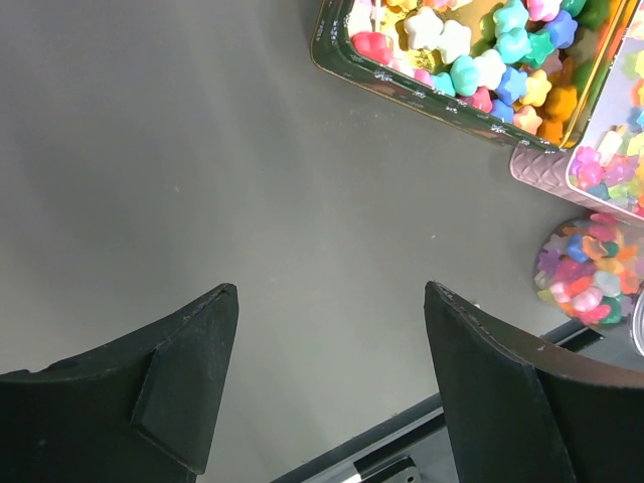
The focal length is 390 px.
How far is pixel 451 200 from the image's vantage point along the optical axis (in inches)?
11.34

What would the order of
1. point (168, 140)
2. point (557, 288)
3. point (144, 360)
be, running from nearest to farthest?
point (144, 360) < point (168, 140) < point (557, 288)

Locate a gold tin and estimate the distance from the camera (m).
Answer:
[422,91], 0.207 m

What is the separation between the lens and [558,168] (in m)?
0.26

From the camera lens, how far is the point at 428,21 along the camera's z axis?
0.23 metres

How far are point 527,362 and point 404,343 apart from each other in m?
0.25

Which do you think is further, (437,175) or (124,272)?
(437,175)

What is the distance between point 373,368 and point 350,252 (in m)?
0.10

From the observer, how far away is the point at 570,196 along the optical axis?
288mm

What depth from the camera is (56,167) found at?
20.3 centimetres

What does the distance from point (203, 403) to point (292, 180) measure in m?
0.16

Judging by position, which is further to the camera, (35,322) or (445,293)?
(35,322)

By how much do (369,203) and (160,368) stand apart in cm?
20.2

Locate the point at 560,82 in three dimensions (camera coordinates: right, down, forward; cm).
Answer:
(16.2, -11.1, 26.9)

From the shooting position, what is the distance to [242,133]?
0.747 ft

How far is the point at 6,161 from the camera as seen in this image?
0.641 feet

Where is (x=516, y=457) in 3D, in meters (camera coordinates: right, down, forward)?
(0.036, 0.041, 0.075)

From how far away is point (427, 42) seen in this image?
23.1 centimetres
